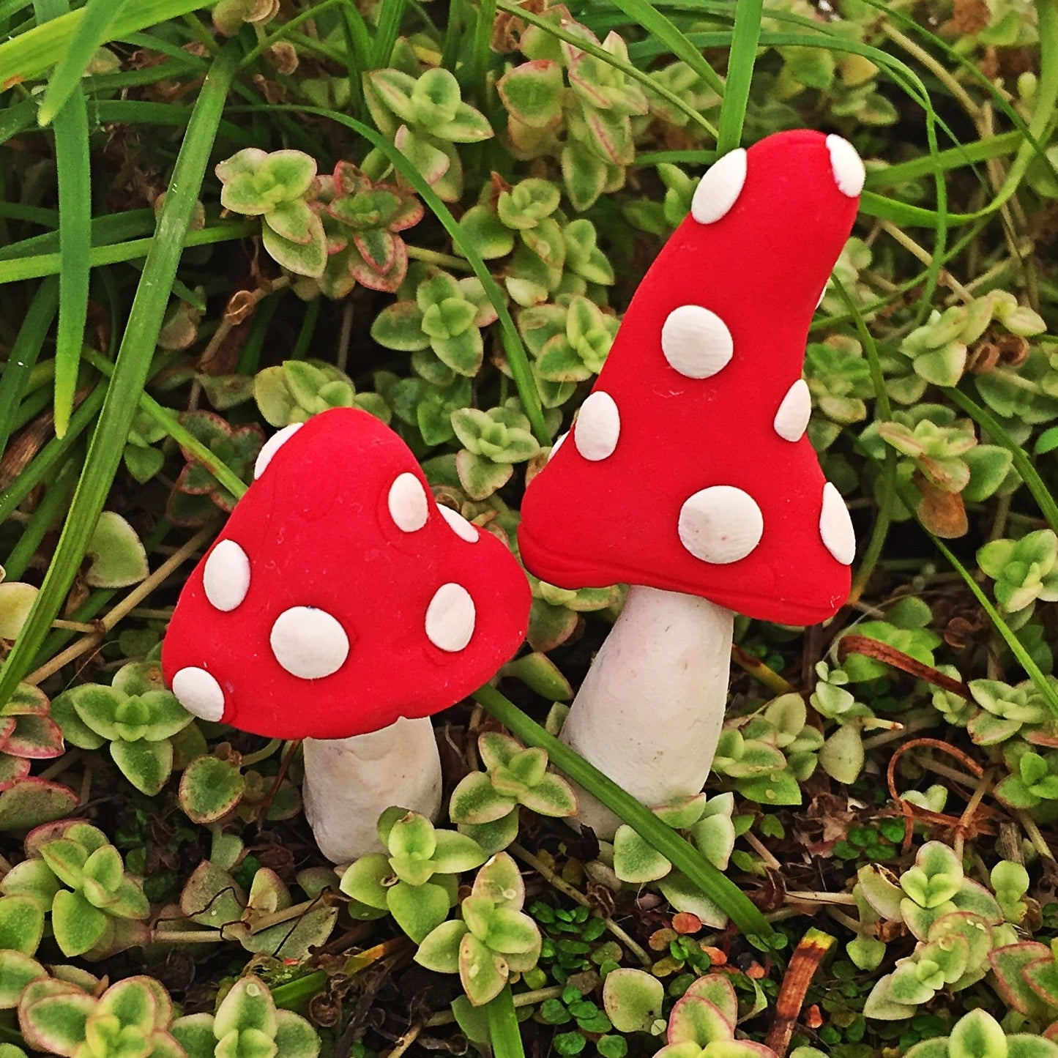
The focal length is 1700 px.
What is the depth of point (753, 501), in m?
0.165
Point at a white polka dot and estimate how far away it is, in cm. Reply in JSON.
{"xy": [720, 523], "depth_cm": 16.4}
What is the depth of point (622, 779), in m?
0.190
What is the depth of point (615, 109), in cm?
20.9
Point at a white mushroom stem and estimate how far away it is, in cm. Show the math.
Pixel: (653, 701)
Edge pixels: (608, 837), (689, 596)
Apparent size = sqrt((689 - 608)**2 + (837 - 596)**2) = 254 px
Actual size ~ 2.8 cm
Depth = focal length * actual size / apparent size = 1700 * 2.8 / 254 = 18.7 cm
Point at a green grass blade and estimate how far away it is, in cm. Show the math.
Pixel: (466, 252)
Edge pixels: (323, 109), (549, 442)
Apparent size = sqrt((549 - 323)**2 + (442 - 109)**2) = 402 px
Actual size ~ 4.8 cm
Depth = focal length * actual size / apparent size = 1700 * 4.8 / 402 = 20.3 cm
